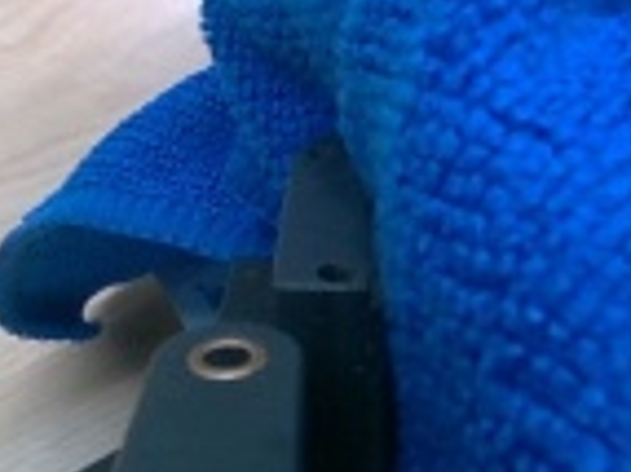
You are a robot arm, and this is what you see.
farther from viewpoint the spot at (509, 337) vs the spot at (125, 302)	The spot at (125, 302).
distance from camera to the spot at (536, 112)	7.3 centimeters.
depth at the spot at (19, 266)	16.9 centimeters.
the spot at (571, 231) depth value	6.9 centimeters.
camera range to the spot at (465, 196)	7.3 centimeters.
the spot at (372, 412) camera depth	8.5 centimeters.
